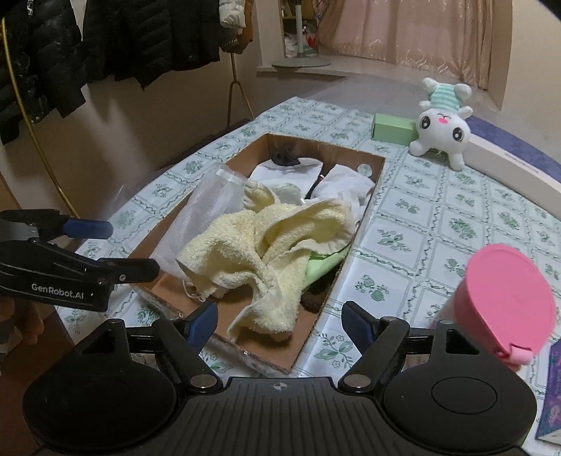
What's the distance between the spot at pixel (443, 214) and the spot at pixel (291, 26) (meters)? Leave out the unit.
1.843
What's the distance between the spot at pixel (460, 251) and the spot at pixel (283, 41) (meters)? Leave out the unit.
1.890
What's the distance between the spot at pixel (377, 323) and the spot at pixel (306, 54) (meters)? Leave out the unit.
1.969
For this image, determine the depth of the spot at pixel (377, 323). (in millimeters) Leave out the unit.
102
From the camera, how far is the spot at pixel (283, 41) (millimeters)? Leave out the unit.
1488
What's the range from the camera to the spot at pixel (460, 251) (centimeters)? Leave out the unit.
31.2
